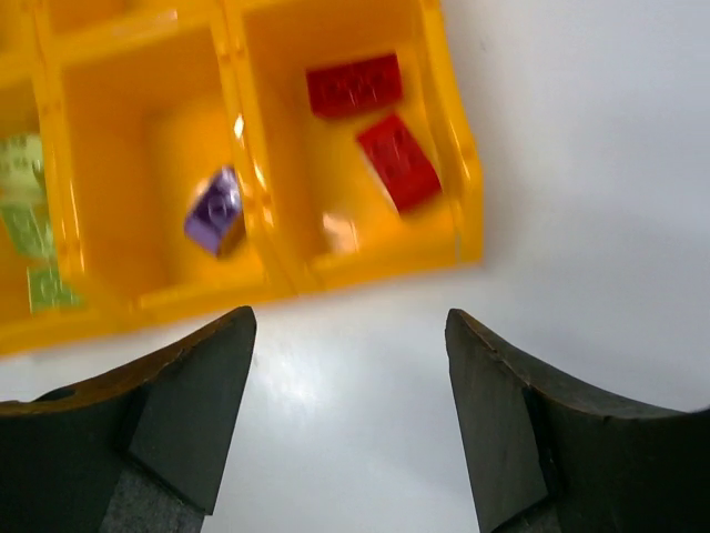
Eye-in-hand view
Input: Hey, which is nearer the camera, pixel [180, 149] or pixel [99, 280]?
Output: pixel [99, 280]
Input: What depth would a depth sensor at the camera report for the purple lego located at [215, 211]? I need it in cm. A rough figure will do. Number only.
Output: 30
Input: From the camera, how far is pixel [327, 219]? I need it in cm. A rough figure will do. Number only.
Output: 31
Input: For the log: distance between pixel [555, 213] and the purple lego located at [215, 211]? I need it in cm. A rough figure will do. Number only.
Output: 23
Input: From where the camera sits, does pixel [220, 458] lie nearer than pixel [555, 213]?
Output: Yes
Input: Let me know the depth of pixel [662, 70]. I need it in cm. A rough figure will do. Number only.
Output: 29
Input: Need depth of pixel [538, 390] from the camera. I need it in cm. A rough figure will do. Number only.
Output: 8
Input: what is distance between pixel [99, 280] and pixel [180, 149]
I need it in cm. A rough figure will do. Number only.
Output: 12
